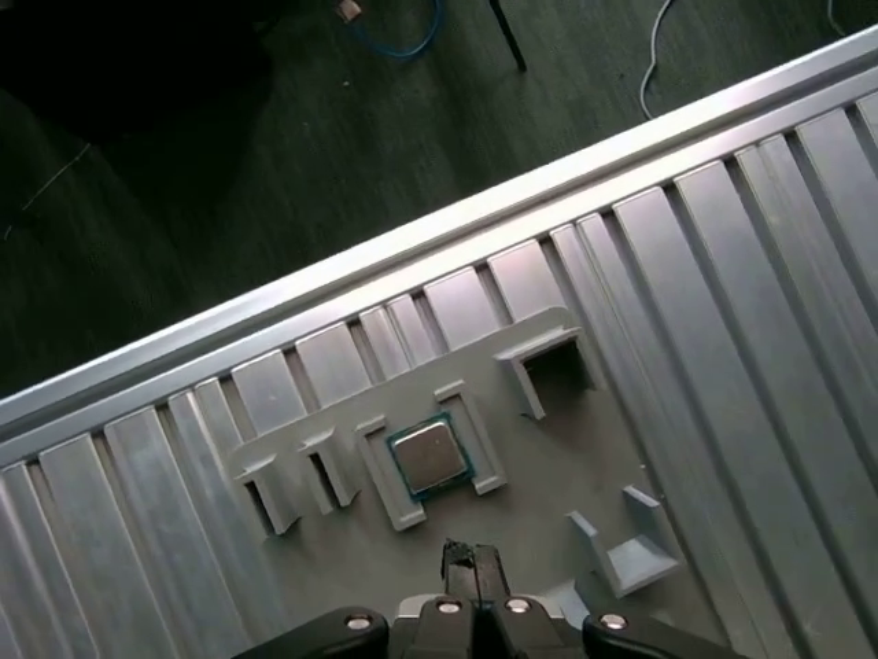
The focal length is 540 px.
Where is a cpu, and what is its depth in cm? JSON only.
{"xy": [428, 457], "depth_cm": 28.5}
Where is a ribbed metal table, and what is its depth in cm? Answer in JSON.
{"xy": [768, 275], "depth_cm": 31.2}
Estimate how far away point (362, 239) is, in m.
1.143
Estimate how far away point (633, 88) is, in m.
1.165
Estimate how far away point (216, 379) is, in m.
0.308
